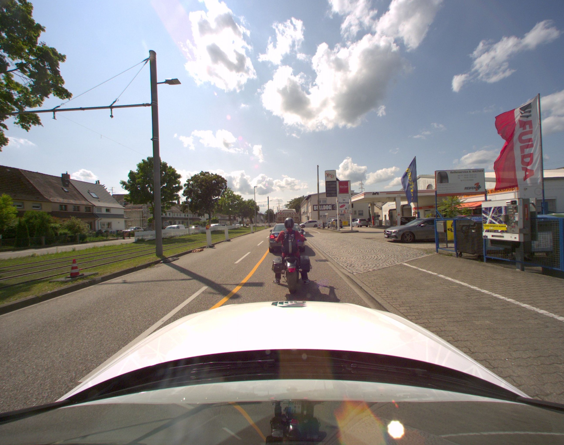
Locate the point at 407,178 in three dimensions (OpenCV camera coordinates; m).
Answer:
(9.41, -3.28, 16.36)

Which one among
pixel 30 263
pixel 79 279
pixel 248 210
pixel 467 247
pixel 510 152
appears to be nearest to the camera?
pixel 79 279

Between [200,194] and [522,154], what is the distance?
39.0 metres

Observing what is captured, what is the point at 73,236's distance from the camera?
2351 cm

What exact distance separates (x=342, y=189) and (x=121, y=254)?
21851mm

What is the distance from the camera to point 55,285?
220 inches

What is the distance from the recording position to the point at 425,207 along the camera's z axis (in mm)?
34205

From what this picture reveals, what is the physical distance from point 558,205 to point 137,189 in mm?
42298

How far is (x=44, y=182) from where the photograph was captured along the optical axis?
105ft

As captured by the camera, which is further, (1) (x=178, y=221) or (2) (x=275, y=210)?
(1) (x=178, y=221)

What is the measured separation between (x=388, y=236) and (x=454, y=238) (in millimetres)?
5391

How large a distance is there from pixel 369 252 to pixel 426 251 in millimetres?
2248

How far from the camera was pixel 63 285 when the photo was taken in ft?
18.3

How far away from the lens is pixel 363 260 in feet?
24.9

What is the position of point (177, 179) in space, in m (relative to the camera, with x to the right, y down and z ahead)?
(-13.26, -5.07, 25.72)

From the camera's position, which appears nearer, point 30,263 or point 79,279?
point 79,279

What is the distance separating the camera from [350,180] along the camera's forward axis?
25434 mm

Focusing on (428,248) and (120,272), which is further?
(428,248)

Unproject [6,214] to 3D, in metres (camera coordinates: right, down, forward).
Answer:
(-27.43, -0.63, 20.74)

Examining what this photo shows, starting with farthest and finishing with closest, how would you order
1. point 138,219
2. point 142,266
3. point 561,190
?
point 138,219 → point 561,190 → point 142,266

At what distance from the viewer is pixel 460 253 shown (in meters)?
7.59

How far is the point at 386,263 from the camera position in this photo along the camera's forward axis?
6.89 m

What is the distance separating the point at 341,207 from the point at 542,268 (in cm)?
2088
